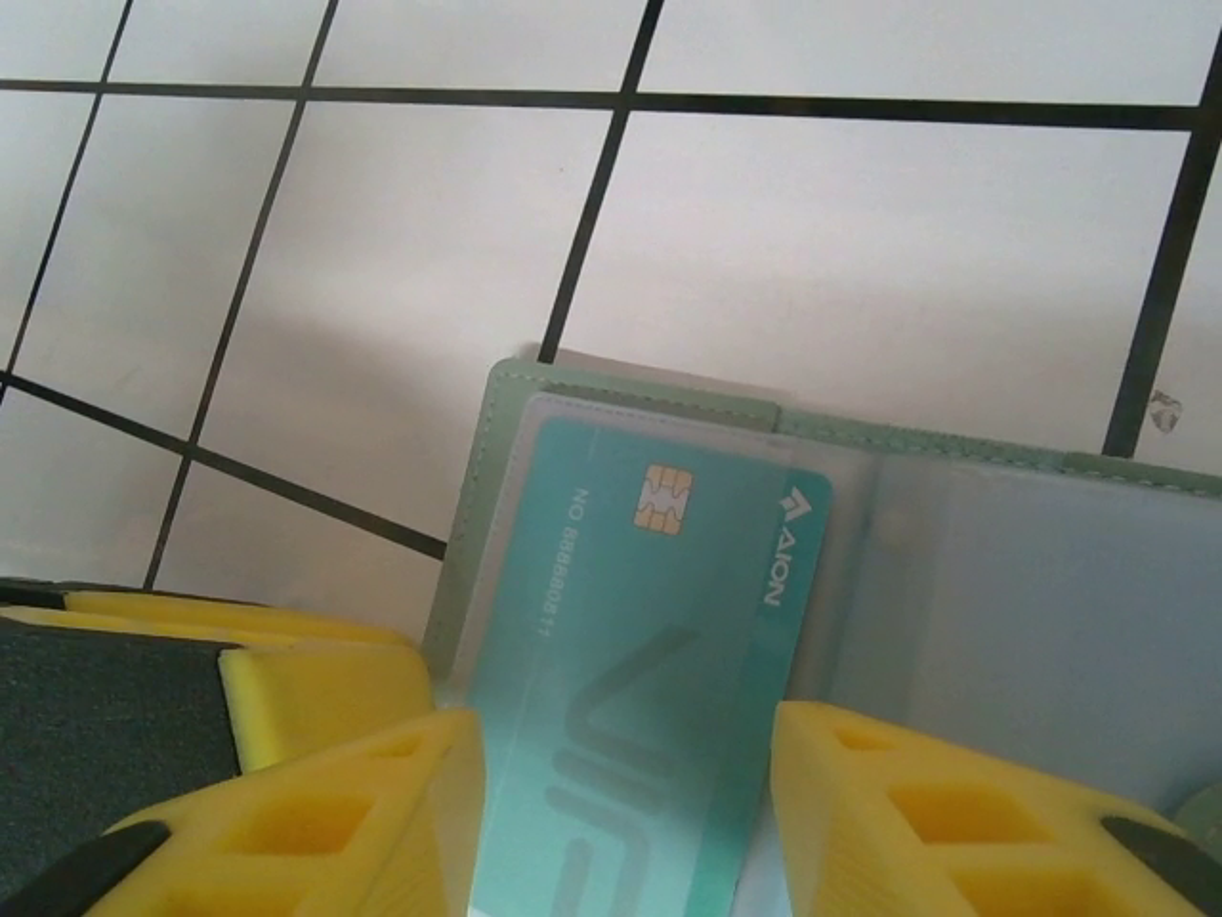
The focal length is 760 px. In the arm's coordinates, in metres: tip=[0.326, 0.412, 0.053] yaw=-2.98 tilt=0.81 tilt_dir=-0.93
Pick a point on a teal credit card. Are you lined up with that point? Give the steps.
Teal credit card: pixel (655, 568)
Where the gripper would land if lowered vertically: (708, 721)
Gap right in the image ≈ -0.007 m
Gap up in the image ≈ 0.024 m
Image right, in the arm's axes = (cos(yaw), sin(yaw)) = (cos(-2.98), sin(-2.98)) = (-0.987, -0.161)
Image up, in the arm's axes = (-sin(yaw), cos(yaw)) = (0.161, -0.987)
Move = gap right × image right + gap up × image up = -0.007 × (-0.987, -0.161) + 0.024 × (0.161, -0.987) = (0.011, -0.023) m
Goal = tip + move = (0.326, 0.412) + (0.011, -0.023) = (0.337, 0.389) m
Distance to move = √(0.011² + (-0.023)²) = 0.025 m
Lined up (within 0.02 m)? 0.025 ≥ 0.02, so no
